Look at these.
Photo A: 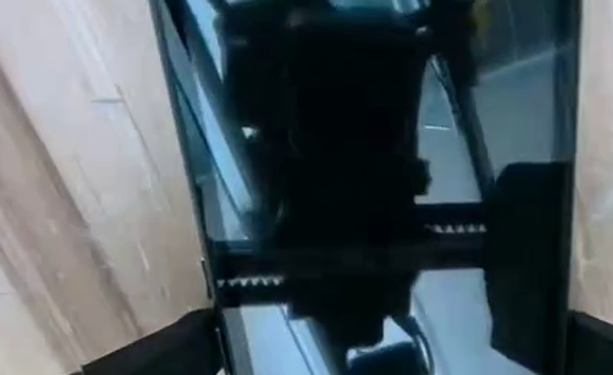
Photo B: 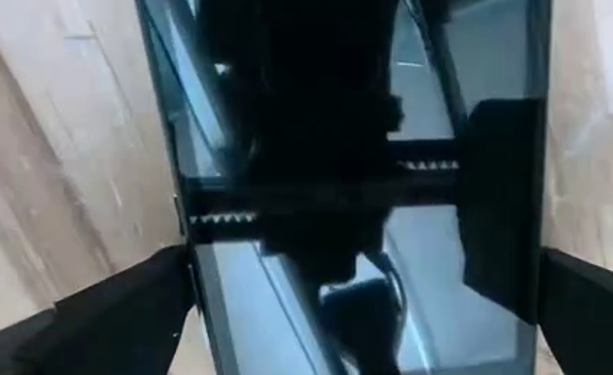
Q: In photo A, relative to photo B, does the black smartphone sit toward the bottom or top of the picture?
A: bottom
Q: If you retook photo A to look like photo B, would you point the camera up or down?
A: down
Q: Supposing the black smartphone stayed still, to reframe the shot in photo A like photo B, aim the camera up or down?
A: down
